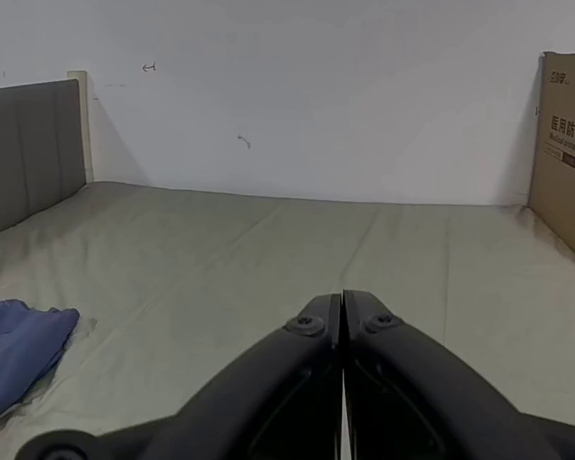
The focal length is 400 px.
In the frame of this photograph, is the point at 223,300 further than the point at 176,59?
No

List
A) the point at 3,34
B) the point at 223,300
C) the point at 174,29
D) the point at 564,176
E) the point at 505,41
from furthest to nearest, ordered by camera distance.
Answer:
the point at 3,34
the point at 174,29
the point at 505,41
the point at 564,176
the point at 223,300

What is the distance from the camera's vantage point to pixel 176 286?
78.3 cm

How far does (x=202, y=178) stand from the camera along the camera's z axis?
4.331 ft

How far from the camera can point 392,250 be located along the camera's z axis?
92.0 centimetres

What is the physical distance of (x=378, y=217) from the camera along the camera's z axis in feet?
3.623

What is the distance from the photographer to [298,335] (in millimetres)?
92

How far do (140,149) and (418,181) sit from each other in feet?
3.058

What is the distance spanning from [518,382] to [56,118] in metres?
1.348

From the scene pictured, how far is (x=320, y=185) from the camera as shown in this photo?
4.119ft

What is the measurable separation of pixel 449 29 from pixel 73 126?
4.123ft

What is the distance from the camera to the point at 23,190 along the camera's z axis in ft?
3.372

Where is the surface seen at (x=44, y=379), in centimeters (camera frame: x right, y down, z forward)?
(-35.6, 23.9, 51.3)

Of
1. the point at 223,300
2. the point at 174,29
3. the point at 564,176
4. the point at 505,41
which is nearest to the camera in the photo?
the point at 223,300

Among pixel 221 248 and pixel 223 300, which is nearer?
pixel 223 300

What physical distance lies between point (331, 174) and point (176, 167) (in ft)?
1.719

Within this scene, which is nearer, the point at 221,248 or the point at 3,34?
the point at 221,248

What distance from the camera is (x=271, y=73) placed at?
114.3 centimetres

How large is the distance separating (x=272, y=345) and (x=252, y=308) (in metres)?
0.646

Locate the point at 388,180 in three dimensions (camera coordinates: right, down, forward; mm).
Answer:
(312, -148, 1214)

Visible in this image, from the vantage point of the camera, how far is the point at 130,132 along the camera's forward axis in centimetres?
130.5

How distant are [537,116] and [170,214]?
1.147m

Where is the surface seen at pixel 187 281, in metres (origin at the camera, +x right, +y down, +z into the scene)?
(-0.200, 0.108, 0.799)
